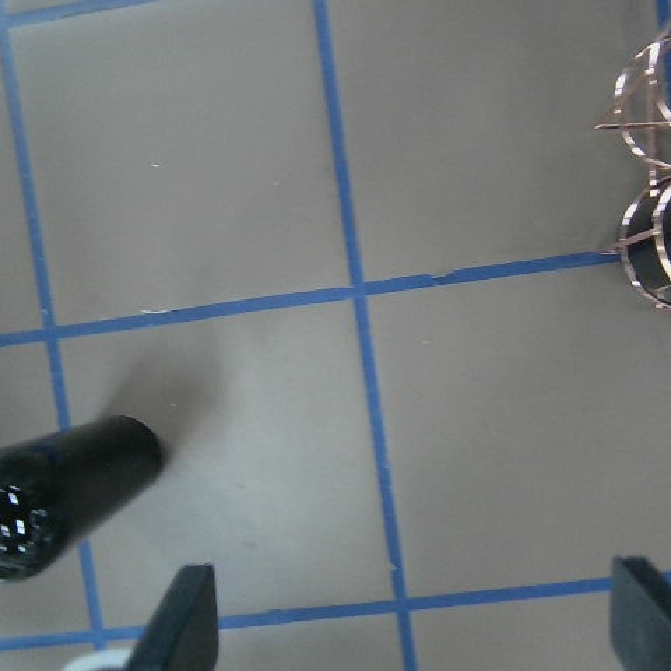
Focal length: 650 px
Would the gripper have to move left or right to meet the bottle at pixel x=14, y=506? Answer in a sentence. Horizontally, the bottle at pixel x=14, y=506 is offset from the gripper to the left.
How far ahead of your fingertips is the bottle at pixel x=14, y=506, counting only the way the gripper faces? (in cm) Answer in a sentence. Along the tool axis, the bottle at pixel x=14, y=506 sits beyond the tool tip by 16.7 centimeters.
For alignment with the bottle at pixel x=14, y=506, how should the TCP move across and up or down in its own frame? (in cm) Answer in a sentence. The alignment correction needed for the bottle at pixel x=14, y=506 in the end effector's frame is 19.0 centimeters to the left and 4.4 centimeters down.
